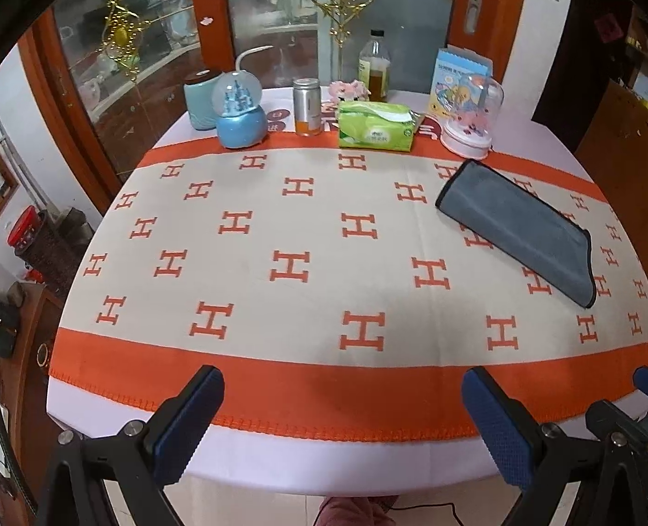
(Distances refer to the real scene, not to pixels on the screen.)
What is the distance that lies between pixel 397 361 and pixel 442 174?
1.125 ft

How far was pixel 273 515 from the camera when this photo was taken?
27.56 inches

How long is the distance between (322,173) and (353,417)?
36.5 cm

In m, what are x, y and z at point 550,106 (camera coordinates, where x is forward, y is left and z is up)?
(0.706, -0.856, 0.643)

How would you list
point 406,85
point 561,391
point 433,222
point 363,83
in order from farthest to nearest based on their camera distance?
point 406,85
point 363,83
point 433,222
point 561,391

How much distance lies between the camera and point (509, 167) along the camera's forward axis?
485 mm

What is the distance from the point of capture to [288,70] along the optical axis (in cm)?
72.3

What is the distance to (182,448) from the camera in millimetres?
70

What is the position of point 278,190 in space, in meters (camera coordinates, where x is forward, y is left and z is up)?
(0.432, 0.072, 0.115)

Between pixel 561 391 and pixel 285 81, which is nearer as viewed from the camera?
pixel 561 391

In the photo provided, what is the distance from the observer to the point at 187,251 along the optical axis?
1.215 feet

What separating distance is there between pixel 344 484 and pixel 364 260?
0.849ft

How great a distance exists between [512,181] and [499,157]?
0.277 ft

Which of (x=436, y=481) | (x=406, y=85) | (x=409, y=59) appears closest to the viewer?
(x=436, y=481)

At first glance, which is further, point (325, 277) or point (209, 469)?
point (325, 277)

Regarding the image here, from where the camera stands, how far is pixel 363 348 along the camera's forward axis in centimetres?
28.9

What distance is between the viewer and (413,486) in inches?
7.98

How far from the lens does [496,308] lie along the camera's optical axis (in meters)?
0.31

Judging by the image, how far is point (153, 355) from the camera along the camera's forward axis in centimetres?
28.5

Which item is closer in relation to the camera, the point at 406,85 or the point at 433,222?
the point at 433,222

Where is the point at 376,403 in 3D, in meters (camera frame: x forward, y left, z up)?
(0.254, -0.051, -0.139)

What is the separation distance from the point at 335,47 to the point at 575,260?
0.80m

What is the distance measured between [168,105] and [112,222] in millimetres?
654
